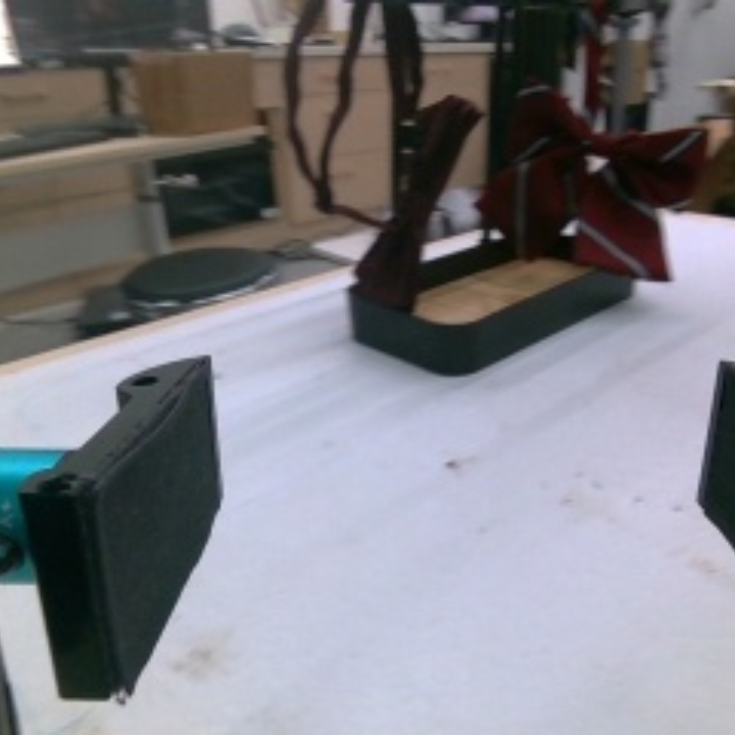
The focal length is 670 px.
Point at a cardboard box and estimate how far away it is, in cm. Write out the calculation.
Pixel: (194, 84)
Edges: (139, 93), (252, 93)
Size in pixels = 252 - 139 = 113 px
Physical size ≈ 26.2 cm
Distance from the camera = focal length · physical size / size in pixels = 670 · 26.2 / 113 = 155.3 cm
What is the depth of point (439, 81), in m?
3.16
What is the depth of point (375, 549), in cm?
23.5
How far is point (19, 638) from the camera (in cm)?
20.3
